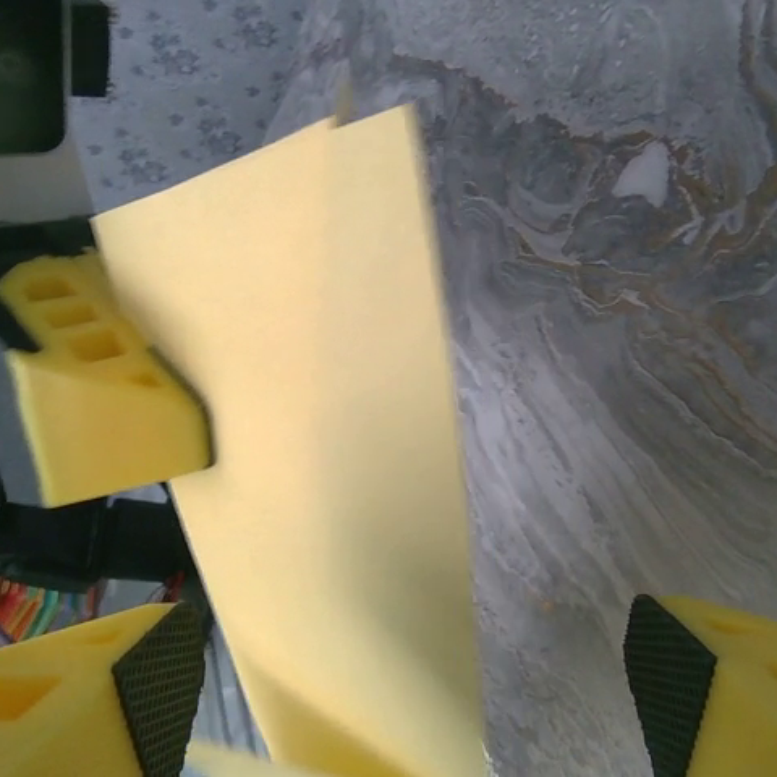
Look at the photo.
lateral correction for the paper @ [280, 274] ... Left
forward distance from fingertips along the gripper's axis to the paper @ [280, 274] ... 0.024 meters
